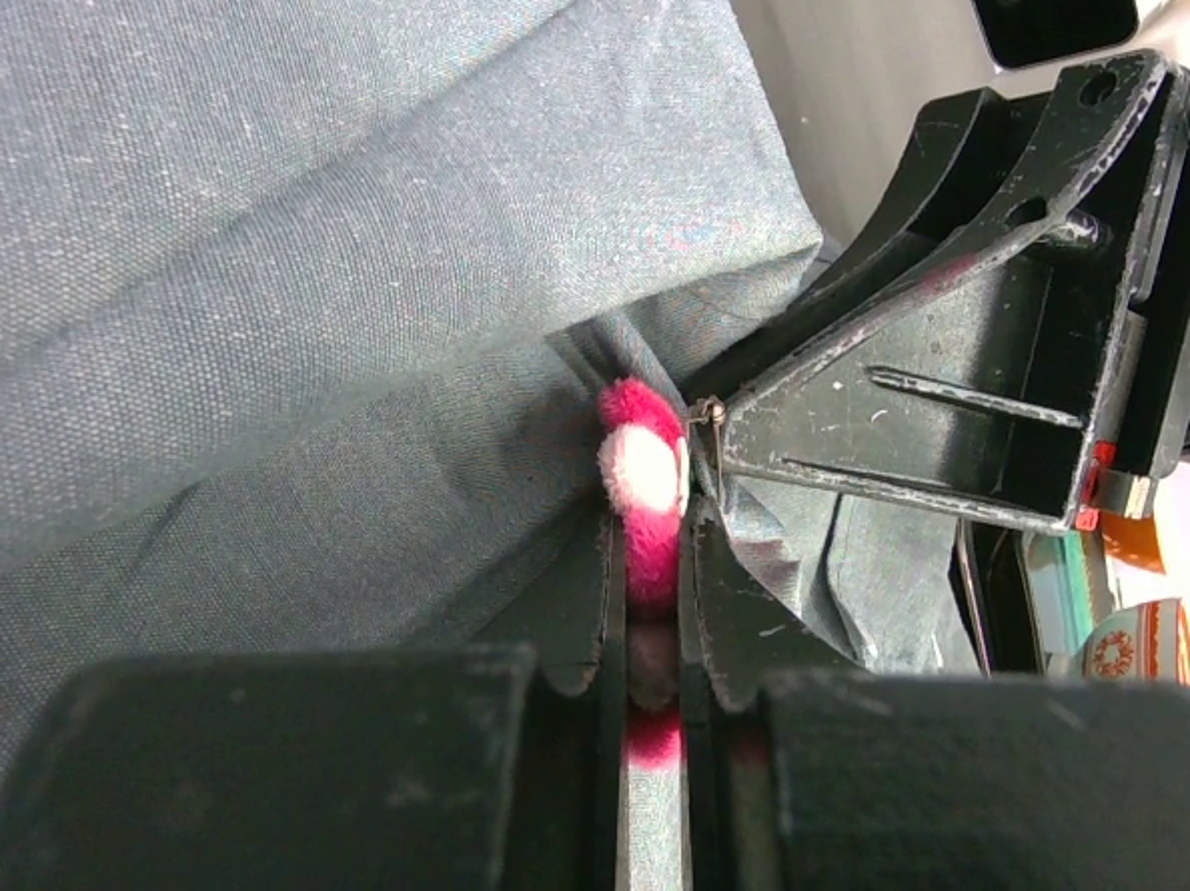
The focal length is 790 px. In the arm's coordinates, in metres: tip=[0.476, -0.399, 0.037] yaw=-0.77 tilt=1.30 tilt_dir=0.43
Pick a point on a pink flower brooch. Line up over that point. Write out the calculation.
Pink flower brooch: pixel (642, 459)
Where the gripper would land: (610, 516)
Error right in the picture: about -0.021 m (measured in the arm's xy plane; from this camera angle, the point appears right of the landing spot)
Error up in the picture: about 0.006 m
Picture right, in the arm's axes = (cos(yaw), sin(yaw)) = (cos(-0.77), sin(-0.77)) = (0.718, -0.696)
Picture up, in the arm's axes = (-sin(yaw), cos(yaw)) = (0.696, 0.718)
Move = error right * picture right + error up * picture up = -0.021 * (0.718, -0.696) + 0.006 * (0.696, 0.718) = (-0.011, 0.019) m
New position = tip + move = (0.476, -0.399) + (-0.011, 0.019) = (0.465, -0.380) m
Length of the move = sqrt((-0.011)^2 + 0.019^2) = 0.022 m
Already lined up (within 0.02 m)? 0.022 >= 0.02, so no
